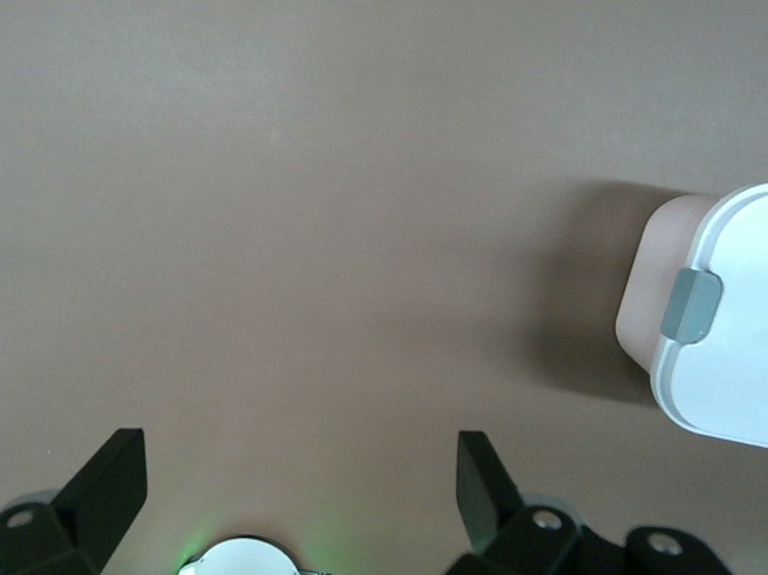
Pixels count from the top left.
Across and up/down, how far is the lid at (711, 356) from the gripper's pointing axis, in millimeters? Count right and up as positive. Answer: (321, -42)
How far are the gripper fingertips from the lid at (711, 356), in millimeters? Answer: 420
